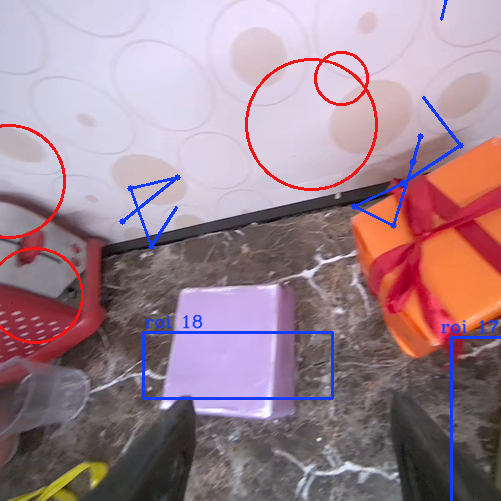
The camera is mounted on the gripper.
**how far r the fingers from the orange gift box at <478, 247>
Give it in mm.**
around 235 millimeters

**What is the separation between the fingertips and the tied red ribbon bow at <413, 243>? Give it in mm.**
around 211 millimeters

